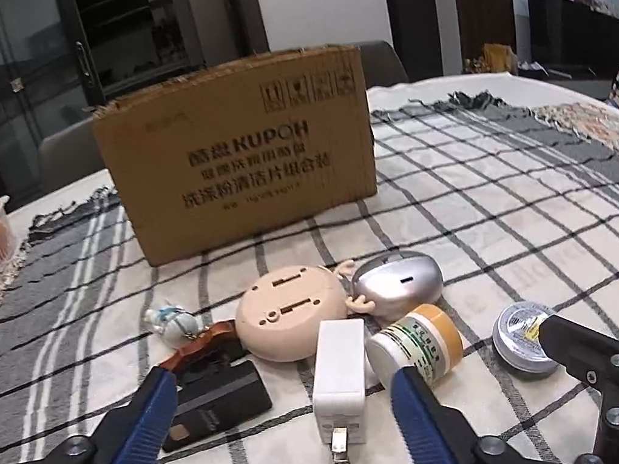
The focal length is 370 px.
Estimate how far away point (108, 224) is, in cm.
45.1
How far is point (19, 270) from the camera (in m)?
0.42
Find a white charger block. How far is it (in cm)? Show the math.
Location: (339, 368)
Edges: (313, 388), (364, 388)
Apparent size = 364 - 313 = 51 px
Physical size ≈ 2.2 cm
Depth = focal length × physical size / apparent size = 370 × 2.2 / 51 = 16.0 cm
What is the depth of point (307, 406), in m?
0.20
